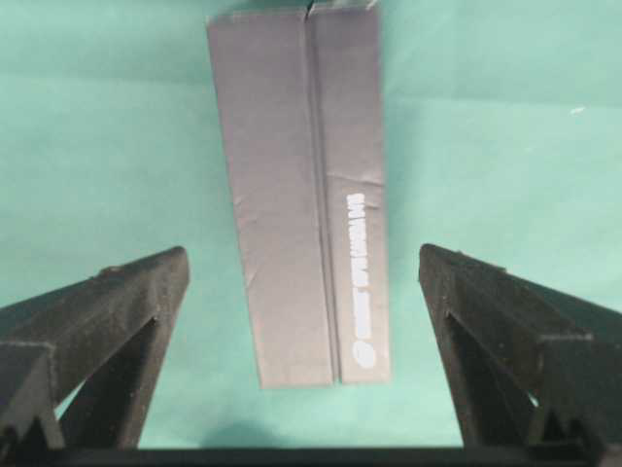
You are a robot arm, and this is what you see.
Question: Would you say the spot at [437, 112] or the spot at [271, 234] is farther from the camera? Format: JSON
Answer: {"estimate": "spot at [437, 112]"}

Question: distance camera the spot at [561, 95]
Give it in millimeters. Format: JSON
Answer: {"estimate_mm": 281}

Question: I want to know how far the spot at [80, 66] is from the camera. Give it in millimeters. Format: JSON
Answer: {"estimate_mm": 277}

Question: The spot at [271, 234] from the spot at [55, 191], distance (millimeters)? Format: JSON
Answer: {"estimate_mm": 138}

